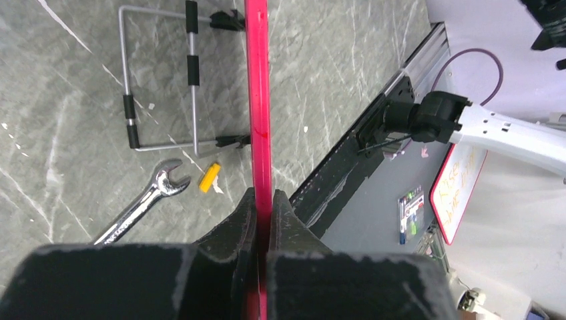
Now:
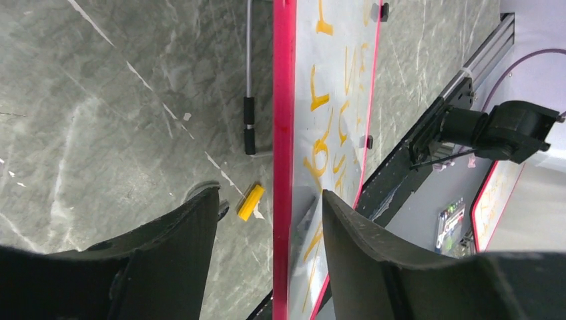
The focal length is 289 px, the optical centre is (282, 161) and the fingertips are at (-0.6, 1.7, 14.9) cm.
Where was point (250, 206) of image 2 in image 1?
[209, 180]
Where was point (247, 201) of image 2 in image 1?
[206, 177]
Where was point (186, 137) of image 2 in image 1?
[151, 122]
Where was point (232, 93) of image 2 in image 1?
[187, 88]
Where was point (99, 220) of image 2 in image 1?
[84, 186]
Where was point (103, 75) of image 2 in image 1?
[85, 74]
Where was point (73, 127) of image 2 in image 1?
[63, 112]
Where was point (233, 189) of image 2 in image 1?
[194, 166]
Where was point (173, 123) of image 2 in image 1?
[140, 110]
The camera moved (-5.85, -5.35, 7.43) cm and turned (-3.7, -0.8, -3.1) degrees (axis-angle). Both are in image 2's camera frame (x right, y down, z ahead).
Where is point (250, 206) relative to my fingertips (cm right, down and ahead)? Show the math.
Same point in image 1: (209, 180)
Lens distortion: small
Without the rotation = (209, 180) rotated by (3.7, 0.8, 3.1) degrees = (213, 157)
Shift in y = 157 - 206 = -49 px
Pixels from centre = 157 - 161 = -4 px
Depth = (focal length * move down - pixels from centre * move ahead) / shift = (289 * (-5.35) - (-4) * 7.43) / (-49) = (-1546.15 - (-29.72)) / (-49) = -1516.43 / (-49) = 30.9 cm
Right of the camera = (x - centre x) * depth / focal length = (250 - 282) * 30.9 / 289 = -3.4 cm
Down from the camera = (y - centre y) * depth / focal length = (206 - 161) * 30.9 / 289 = 4.8 cm
Offset = (right, down, depth) - fingertips = (-3.4, 4.8, 30.9) - (-0.6, 1.7, 14.9) = (-2.8, 3.1, 16.0) cm
Between the fingers? no
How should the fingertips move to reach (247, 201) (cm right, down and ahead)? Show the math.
Same point in image 1: (206, 177)
Lens distortion: small
Without the rotation = (206, 177) rotated by (3.7, 0.8, 3.1) degrees = (210, 154)
Shift in y = 154 - 201 = -47 px
Pixels from centre = 154 - 161 = -7 px
Depth = (focal length * move down - pixels from centre * move ahead) / shift = (289 * (-5.35) - (-7) * 7.43) / (-47) = (-1546.15 - (-52.01)) / (-47) = -1494.14 / (-47) = 31.8 cm
Right of the camera = (x - centre x) * depth / focal length = (247 - 282) * 31.8 / 289 = -3.9 cm
Down from the camera = (y - centre y) * depth / focal length = (201 - 161) * 31.8 / 289 = 4.4 cm
Offset = (right, down, depth) - fingertips = (-3.9, 4.4, 31.8) - (-0.6, 1.7, 14.9) = (-3.3, 2.7, 16.9) cm
Between the fingers? no
